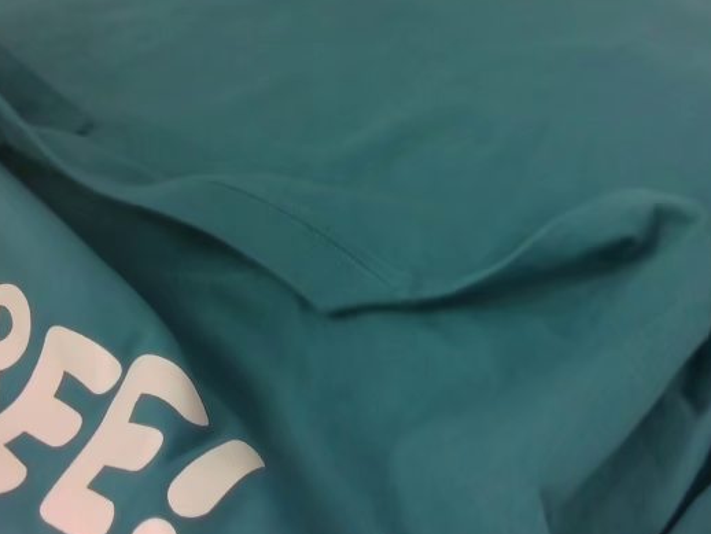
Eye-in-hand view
Compare the depth of the point at 217,349 and the point at 92,139; which is closer to the camera? Reply in plain English.
Of the two, the point at 217,349 and the point at 92,139, the one nearest the camera is the point at 217,349.
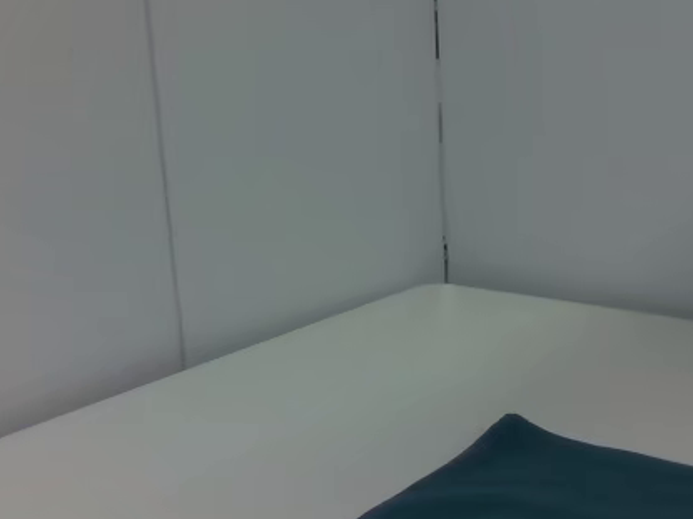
Compare the depth of the point at 358,518 and the point at 535,45; which is closer to the camera? Reply in plain English.
Of the two, the point at 358,518 and the point at 535,45, the one nearest the camera is the point at 358,518.
